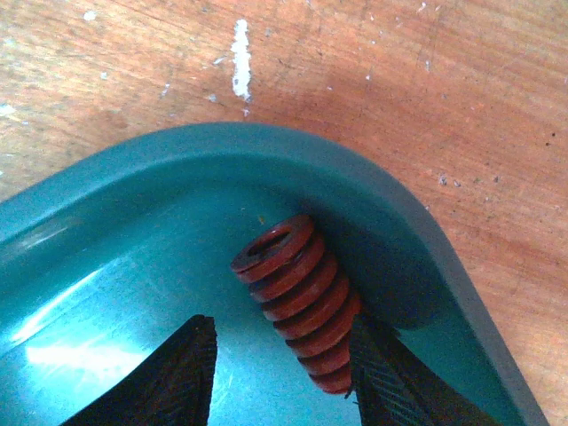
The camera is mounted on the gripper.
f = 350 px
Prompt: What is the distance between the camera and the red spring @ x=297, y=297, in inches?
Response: 3.9 inches

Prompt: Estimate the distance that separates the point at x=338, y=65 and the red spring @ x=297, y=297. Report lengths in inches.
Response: 3.4 inches

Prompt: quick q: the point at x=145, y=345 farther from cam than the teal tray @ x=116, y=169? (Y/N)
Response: Y

